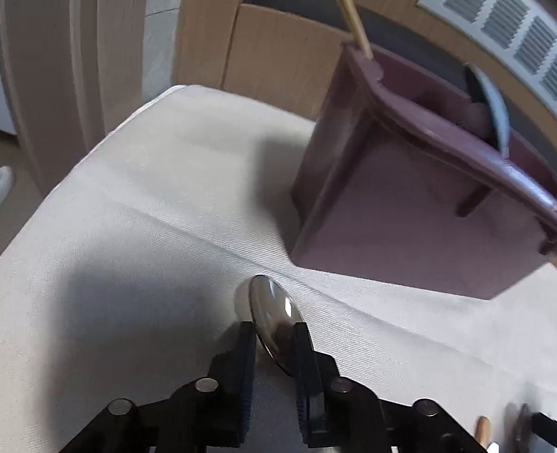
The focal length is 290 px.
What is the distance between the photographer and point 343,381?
0.257ft

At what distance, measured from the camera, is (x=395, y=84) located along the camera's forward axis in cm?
13.7

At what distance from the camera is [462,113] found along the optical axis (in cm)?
14.3

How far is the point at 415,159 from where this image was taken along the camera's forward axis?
8.8 cm

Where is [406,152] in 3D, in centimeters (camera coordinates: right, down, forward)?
(4.3, -2.5, 8.7)

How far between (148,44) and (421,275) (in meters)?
0.268

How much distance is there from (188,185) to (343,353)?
12.8cm

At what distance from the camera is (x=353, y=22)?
0.098 meters

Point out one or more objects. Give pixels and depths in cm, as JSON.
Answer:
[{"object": "dark spoon", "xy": [271, 307], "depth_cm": 12.5}]

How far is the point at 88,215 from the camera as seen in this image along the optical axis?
129mm

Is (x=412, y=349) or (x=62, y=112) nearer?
(x=412, y=349)

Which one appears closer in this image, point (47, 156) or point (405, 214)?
point (405, 214)

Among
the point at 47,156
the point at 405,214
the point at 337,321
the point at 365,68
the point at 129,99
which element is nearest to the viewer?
the point at 365,68

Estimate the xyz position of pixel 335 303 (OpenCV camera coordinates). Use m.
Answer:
(0.030, 0.040, 0.145)

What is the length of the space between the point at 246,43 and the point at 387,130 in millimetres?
214

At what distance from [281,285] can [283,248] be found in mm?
24

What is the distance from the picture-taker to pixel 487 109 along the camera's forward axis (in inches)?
4.21

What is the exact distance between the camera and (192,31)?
0.739 ft
